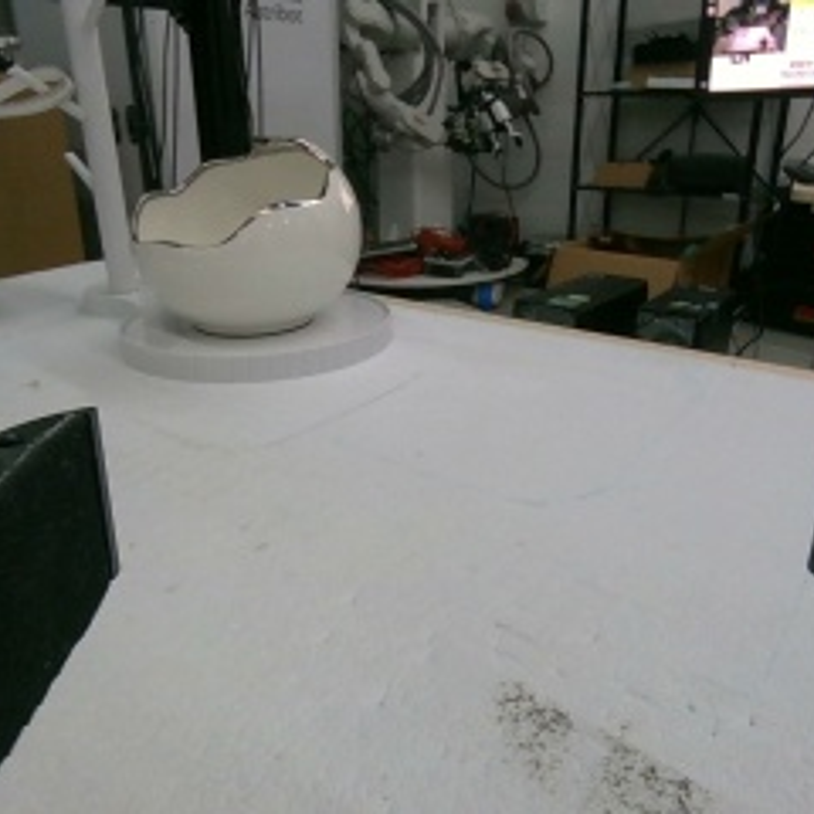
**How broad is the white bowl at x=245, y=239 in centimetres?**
12.4 cm

